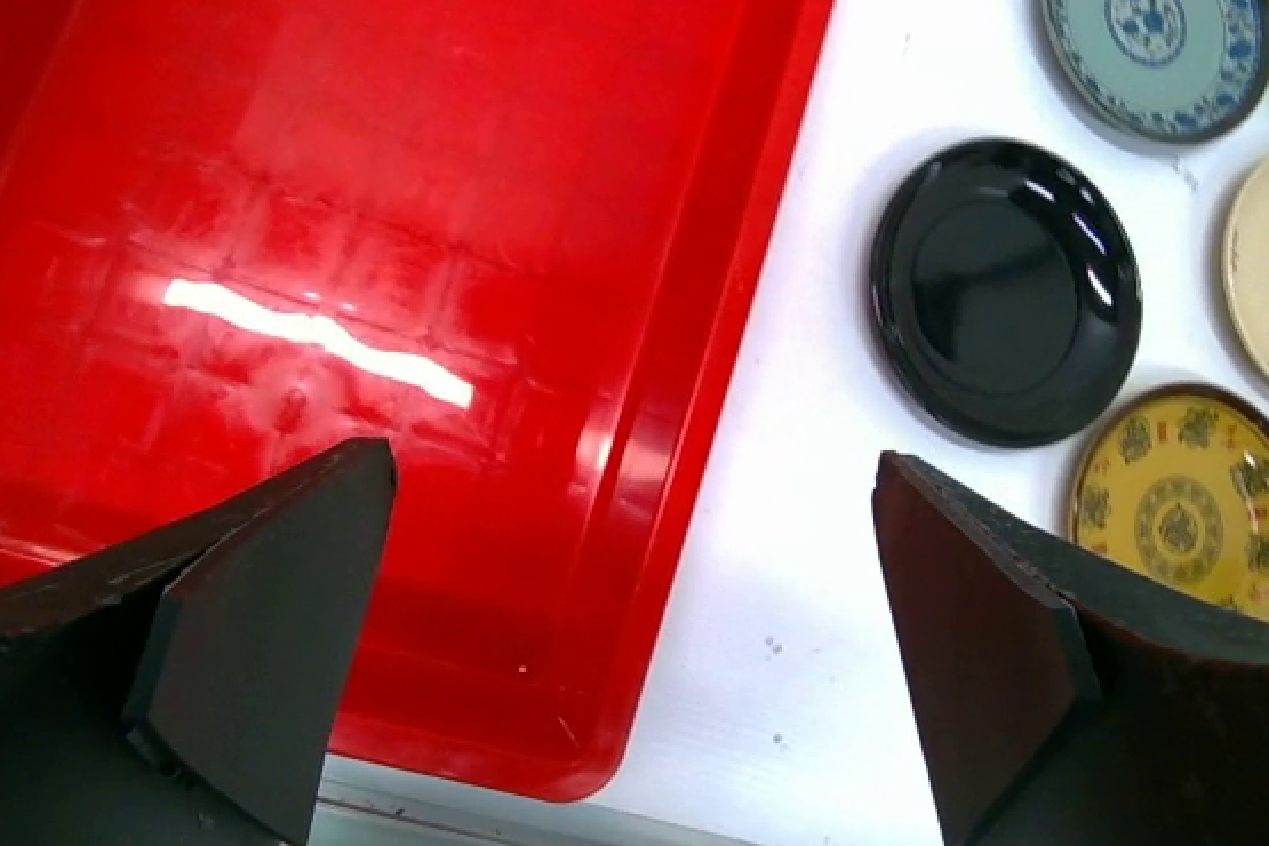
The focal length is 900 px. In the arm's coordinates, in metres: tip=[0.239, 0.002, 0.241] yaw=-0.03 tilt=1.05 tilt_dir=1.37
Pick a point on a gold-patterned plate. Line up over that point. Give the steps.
Gold-patterned plate: at (1190, 488)
Going straight down, the gripper lands at: (492, 480)
Error right in the picture ~ 0.356 m
Error up in the picture ~ 0.001 m
Picture right, in the arm's axes = (cos(yaw), sin(yaw)) = (cos(-0.03), sin(-0.03)) = (1.000, -0.030)
Picture up, in the arm's axes = (-sin(yaw), cos(yaw)) = (0.030, 1.000)
Move = error right * picture right + error up * picture up = 0.356 * (1.000, -0.030) + 0.001 * (0.030, 1.000) = (0.356, -0.010) m
New position = tip + move = (0.239, 0.002) + (0.356, -0.010) = (0.595, -0.008) m
Length of the move = sqrt(0.356**2 + (-0.010)**2) = 0.356 m
Lined up before moving (within 0.02 m)? 0.356 >= 0.02, so no
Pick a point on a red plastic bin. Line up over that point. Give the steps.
Red plastic bin: at (355, 117)
Going straight down, the gripper lands at: (492, 480)
Error right in the picture ~ -0.061 m
Error up in the picture ~ 0.145 m
Picture right, in the arm's axes = (cos(yaw), sin(yaw)) = (cos(-0.03), sin(-0.03)) = (1.000, -0.030)
Picture up, in the arm's axes = (-sin(yaw), cos(yaw)) = (0.030, 1.000)
Move = error right * picture right + error up * picture up = -0.061 * (1.000, -0.030) + 0.145 * (0.030, 1.000) = (-0.057, 0.147) m
New position = tip + move = (0.239, 0.002) + (-0.057, 0.147) = (0.182, 0.149) m
Length of the move = sqrt((-0.057)**2 + 0.147**2) = 0.158 m
Lined up before moving (within 0.02 m)? 0.158 >= 0.02, so no
